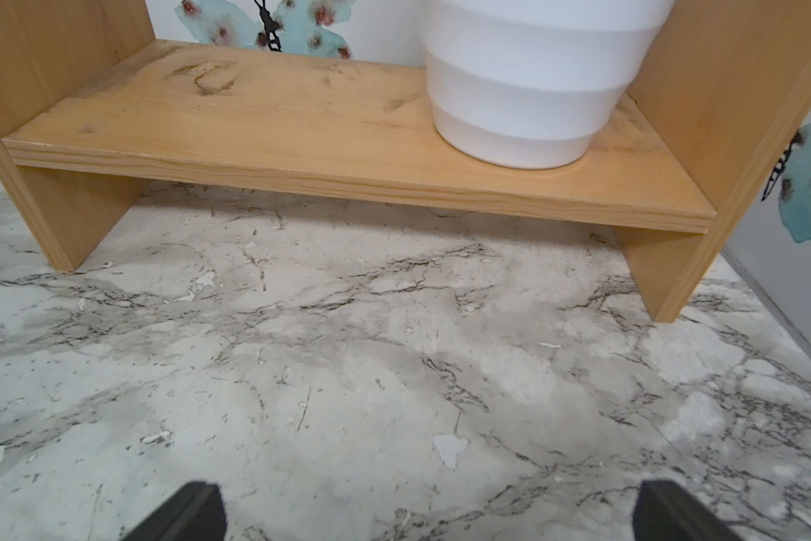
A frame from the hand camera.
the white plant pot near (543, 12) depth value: 7.2 inches
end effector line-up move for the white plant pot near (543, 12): 1.9 inches right, 3.5 inches up
